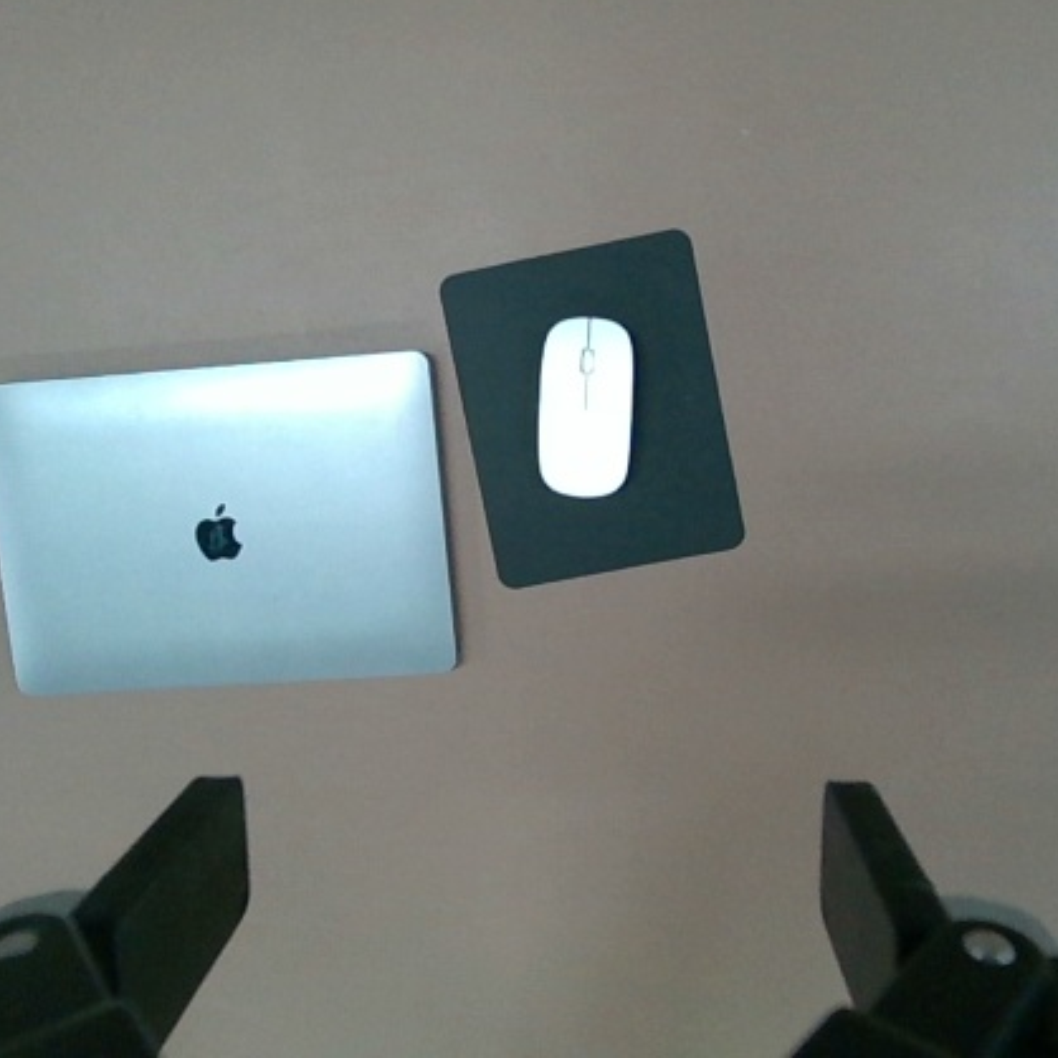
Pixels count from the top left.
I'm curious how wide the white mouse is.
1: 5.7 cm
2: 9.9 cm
1
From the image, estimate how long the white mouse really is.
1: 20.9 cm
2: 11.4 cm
2
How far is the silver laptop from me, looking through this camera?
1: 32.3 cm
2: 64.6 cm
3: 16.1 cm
2
